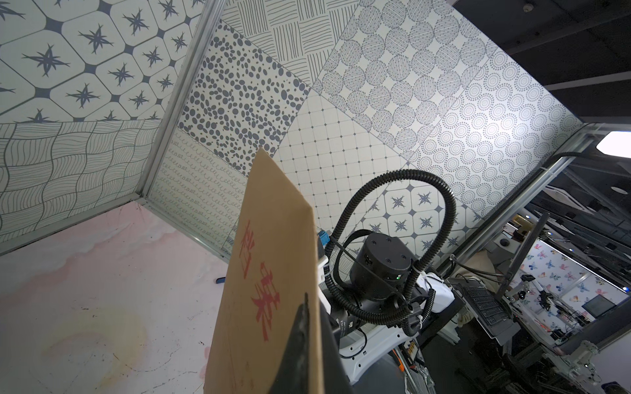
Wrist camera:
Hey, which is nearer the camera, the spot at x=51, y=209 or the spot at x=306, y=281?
the spot at x=306, y=281
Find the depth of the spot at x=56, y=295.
44.7 centimetres
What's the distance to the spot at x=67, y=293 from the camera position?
46.0 centimetres
